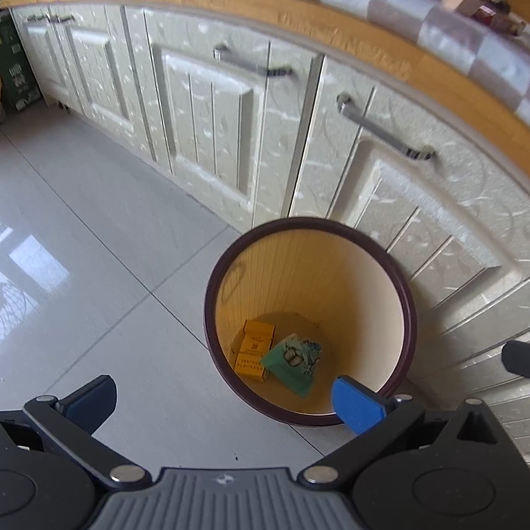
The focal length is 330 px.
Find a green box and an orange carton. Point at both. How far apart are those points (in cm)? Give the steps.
Green box: pixel (14, 70), depth: about 78.0 cm
Orange carton: pixel (253, 350), depth: about 56.0 cm
Offset in the image plane: about 123.8 cm
Depth offset = 78.0 - 56.0 = 22.0 cm
Total distance = sqrt(offset in the image plane^2 + depth offset^2) = sqrt(123.8^2 + 22.0^2) = 125.7 cm
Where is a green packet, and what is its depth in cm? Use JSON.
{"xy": [292, 361], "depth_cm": 52.9}
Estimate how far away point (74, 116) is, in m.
0.88
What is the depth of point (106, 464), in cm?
6.3
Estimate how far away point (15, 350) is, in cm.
59.6
